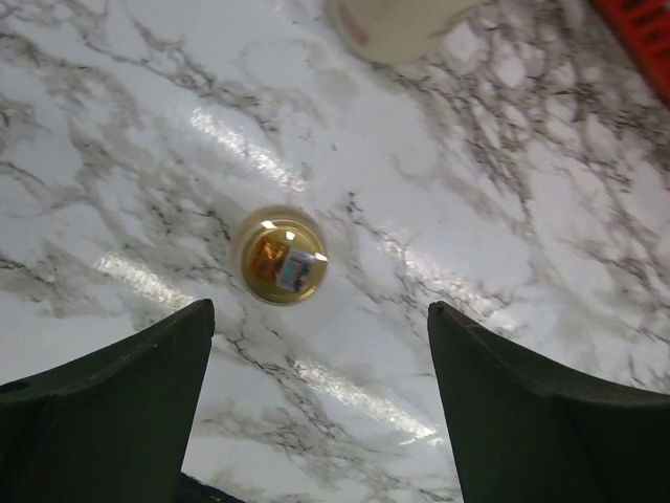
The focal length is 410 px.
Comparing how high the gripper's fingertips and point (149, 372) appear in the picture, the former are higher.
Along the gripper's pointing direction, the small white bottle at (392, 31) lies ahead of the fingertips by 15.3 centimeters.
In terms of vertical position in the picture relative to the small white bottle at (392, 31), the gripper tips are further down.
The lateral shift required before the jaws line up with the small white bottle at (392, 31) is 3.6 centimeters to the right.
